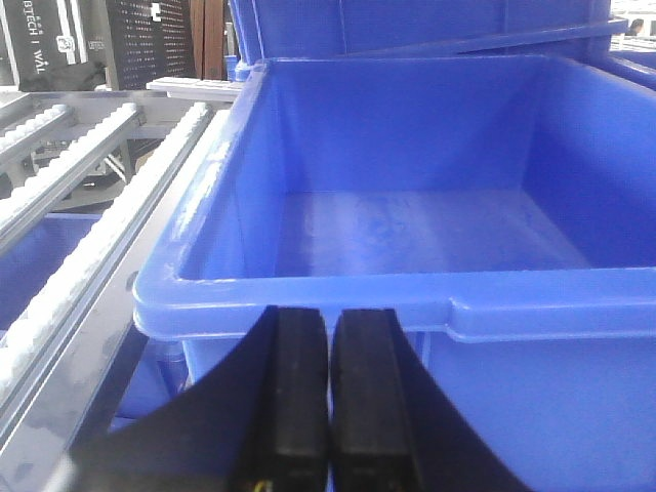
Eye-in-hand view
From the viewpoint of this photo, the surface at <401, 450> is 2.8 inches away.
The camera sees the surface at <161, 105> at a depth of 39.7 inches.
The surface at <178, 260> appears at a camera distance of 8.4 inches.
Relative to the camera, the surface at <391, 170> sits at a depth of 25.0 inches.
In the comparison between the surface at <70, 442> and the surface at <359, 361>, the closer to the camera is the surface at <359, 361>.
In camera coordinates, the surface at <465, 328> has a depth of 7.3 inches.
